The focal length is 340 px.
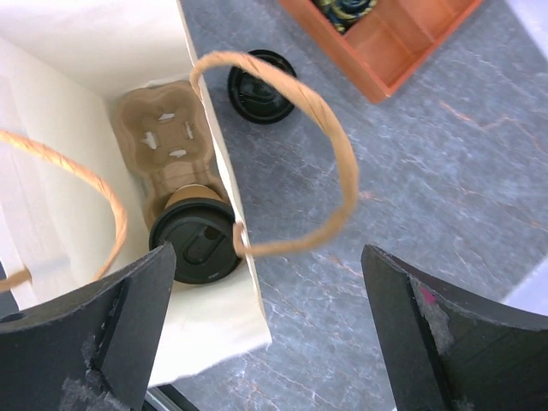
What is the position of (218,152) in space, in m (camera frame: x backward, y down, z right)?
(-0.178, -0.028, -0.028)

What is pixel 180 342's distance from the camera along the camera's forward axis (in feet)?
0.642

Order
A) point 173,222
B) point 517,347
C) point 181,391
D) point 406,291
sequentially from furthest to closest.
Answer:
point 181,391 → point 173,222 → point 406,291 → point 517,347

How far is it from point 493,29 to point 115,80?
1.651ft

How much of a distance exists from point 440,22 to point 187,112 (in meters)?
0.361

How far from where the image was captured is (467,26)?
462 millimetres

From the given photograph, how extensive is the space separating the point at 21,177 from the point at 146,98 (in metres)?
0.221

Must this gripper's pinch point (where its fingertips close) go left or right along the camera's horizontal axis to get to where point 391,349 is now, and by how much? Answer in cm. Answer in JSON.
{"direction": "right", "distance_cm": 4.3}

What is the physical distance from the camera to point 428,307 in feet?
0.287

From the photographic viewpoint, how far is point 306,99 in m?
0.088

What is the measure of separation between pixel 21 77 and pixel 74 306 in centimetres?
20.5

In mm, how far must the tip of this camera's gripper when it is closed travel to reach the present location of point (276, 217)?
299

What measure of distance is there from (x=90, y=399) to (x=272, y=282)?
1.246 ft

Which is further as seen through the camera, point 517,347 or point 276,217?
point 276,217

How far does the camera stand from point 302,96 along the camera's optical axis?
0.088 m

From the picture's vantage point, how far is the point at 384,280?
12.1 centimetres

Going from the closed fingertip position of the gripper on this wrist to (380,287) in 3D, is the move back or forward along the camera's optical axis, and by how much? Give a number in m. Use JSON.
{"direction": "back", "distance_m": 0.024}

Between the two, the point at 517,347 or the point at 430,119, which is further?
the point at 430,119

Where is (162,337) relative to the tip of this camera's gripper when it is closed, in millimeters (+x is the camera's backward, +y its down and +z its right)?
(-60, 62, -67)

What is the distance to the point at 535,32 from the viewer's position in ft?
1.553

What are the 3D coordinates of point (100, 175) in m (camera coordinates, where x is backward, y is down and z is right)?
(-0.309, -0.028, -0.159)

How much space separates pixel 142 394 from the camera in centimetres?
11.3

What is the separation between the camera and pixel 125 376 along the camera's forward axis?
9.9cm

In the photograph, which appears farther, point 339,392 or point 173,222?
point 339,392

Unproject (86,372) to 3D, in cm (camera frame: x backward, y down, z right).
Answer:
(-7.9, 4.0, -4.4)

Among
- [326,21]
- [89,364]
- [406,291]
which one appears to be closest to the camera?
[89,364]

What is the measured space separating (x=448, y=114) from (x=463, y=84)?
0.048m
